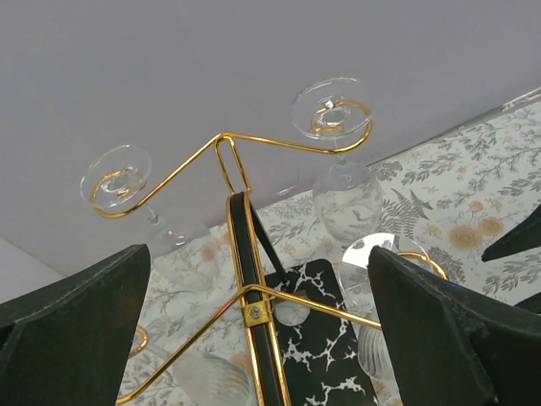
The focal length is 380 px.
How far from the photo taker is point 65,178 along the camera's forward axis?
0.506 metres

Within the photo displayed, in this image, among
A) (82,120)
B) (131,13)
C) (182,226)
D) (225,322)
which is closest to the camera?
(131,13)

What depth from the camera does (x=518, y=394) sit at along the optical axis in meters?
0.065

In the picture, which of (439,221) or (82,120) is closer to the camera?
(82,120)

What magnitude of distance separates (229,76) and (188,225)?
279 mm

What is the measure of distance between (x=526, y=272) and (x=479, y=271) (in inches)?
2.14

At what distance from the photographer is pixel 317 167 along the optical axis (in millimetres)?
639

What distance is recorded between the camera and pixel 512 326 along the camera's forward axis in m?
0.072

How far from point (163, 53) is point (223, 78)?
0.079 metres

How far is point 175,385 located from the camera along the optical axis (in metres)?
0.509

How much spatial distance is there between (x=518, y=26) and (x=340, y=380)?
549mm

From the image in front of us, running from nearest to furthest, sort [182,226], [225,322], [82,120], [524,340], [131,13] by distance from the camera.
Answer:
[524,340] → [131,13] → [82,120] → [225,322] → [182,226]

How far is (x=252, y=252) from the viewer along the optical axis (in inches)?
10.90

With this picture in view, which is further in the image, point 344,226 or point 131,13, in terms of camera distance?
point 344,226

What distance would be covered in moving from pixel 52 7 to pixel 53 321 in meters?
0.392

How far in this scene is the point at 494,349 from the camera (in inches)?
2.79

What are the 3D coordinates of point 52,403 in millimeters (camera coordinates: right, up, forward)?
(-48, -44, 80)

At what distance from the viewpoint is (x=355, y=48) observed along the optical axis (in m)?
0.495

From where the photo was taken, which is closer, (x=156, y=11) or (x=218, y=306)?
(x=156, y=11)

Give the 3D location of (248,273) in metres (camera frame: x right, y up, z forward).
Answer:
(-0.015, -0.050, 0.268)

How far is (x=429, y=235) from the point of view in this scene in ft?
1.790

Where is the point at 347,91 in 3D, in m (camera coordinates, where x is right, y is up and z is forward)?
(0.066, 0.094, 0.322)

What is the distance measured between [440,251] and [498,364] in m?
0.498
